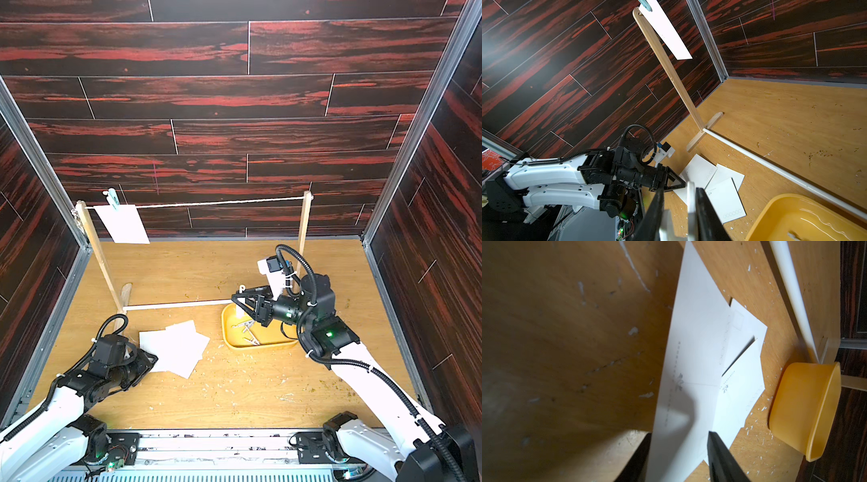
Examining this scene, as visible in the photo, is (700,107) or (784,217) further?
(700,107)

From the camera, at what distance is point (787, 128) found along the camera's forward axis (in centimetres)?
40.2

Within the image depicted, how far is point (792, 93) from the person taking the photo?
0.48 m

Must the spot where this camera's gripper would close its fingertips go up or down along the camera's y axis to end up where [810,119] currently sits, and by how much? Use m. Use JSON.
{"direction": "up", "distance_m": 0.051}

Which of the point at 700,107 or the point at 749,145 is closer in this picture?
the point at 749,145

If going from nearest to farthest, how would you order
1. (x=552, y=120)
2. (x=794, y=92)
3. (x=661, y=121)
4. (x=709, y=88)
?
(x=794, y=92) < (x=552, y=120) < (x=661, y=121) < (x=709, y=88)

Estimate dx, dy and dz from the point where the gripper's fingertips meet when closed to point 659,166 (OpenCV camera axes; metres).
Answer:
(-0.051, 0.077, 0.298)

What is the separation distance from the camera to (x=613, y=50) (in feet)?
2.04

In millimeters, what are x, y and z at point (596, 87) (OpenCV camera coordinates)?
(-380, -141, 639)

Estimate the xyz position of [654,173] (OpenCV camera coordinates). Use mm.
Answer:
(-61, 138, 367)

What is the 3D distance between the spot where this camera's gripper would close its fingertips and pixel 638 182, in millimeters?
300

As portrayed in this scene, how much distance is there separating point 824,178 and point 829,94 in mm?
262

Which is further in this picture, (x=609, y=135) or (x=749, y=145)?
(x=609, y=135)

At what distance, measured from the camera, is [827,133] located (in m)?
0.34

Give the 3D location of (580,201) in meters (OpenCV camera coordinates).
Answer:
(-0.272, 0.217, 0.379)

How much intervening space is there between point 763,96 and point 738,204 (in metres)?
0.41

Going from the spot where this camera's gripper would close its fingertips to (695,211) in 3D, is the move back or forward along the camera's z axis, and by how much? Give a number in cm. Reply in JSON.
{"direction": "back", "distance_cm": 1.9}

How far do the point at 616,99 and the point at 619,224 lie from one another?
0.50m

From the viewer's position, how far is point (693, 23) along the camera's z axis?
0.73 m

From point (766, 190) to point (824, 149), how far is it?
16.0 cm

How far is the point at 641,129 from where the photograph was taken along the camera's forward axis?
78.8 centimetres

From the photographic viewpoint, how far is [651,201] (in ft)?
0.27

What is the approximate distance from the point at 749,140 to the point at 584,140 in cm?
75.0

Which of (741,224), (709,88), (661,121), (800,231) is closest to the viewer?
(800,231)

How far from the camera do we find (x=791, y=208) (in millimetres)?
260

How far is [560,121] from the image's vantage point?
622 millimetres

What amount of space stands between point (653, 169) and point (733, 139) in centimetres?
29.7
